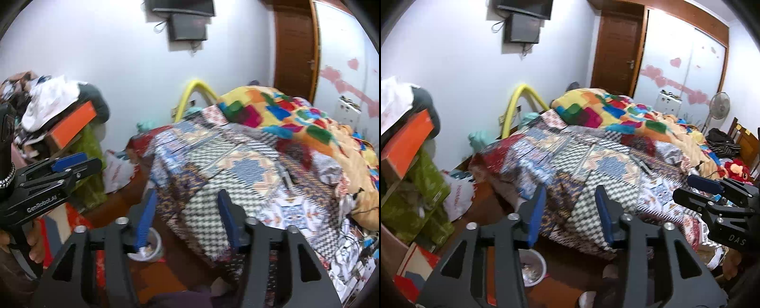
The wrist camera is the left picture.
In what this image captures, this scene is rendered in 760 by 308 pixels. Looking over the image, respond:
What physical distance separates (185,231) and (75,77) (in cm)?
118.0

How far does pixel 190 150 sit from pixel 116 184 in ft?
2.400

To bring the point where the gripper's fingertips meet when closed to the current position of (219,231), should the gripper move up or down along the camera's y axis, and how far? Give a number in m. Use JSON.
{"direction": "down", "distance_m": 0.186}

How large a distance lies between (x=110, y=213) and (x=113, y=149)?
0.586m

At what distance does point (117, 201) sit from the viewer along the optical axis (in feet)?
3.137

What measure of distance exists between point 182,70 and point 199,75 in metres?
0.223

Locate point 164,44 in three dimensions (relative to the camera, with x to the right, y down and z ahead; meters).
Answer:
(-0.177, -0.966, 0.977)

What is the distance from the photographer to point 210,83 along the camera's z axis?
1491mm

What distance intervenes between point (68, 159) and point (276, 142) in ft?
2.432

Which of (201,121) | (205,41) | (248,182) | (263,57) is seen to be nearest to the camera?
(248,182)

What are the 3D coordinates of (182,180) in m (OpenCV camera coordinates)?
(-0.006, 0.082, 0.494)

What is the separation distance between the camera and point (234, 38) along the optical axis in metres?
1.316

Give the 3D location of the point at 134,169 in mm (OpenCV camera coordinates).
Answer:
(-399, 103, 1098)

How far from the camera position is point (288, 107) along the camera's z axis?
77.1cm

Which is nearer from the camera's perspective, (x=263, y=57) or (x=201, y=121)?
(x=201, y=121)

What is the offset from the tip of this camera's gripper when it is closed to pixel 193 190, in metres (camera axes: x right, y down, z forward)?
(0.025, 0.071, 0.328)

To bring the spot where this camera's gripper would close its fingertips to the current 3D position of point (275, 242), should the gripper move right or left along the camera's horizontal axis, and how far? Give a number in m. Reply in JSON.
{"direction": "right", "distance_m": 0.051}

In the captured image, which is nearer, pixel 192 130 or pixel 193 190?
pixel 193 190

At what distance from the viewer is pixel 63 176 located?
10.5 centimetres

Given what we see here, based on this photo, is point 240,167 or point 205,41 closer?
point 240,167

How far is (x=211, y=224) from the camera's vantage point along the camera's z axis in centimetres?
40.3

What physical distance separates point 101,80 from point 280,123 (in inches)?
48.18

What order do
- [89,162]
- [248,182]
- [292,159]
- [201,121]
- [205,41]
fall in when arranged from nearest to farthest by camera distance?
[89,162]
[248,182]
[292,159]
[201,121]
[205,41]

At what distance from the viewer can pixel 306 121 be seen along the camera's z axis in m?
0.684

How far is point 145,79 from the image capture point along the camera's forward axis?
1.079 meters

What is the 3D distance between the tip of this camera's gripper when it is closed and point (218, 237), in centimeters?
33.5

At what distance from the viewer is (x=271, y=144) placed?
0.616m
